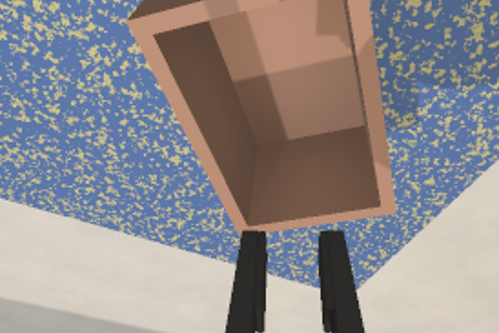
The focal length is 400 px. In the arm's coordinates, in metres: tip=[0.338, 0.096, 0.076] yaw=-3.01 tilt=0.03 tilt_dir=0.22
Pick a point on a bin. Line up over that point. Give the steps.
Bin: at (275, 77)
Where the gripper would land: (295, 57)
Gap right in the picture ≈ -0.012 m
Gap up in the picture ≈ -0.013 m
Picture right, in the arm's axes = (cos(yaw), sin(yaw)) = (cos(-3.01), sin(-3.01)) = (-0.991, -0.131)
Picture up, in the arm's axes = (-sin(yaw), cos(yaw)) = (0.131, -0.991)
Move = gap right × picture right + gap up × picture up = -0.012 × (-0.991, -0.131) + (-0.013) × (0.131, -0.991) = (0.010, 0.014) m
Goal = tip + move = (0.338, 0.096) + (0.010, 0.014) = (0.348, 0.110) m
Distance to move = √(0.010² + 0.014²) = 0.017 m
Lined up before moving (within 0.02 m)? 0.017 < 0.02, so yes
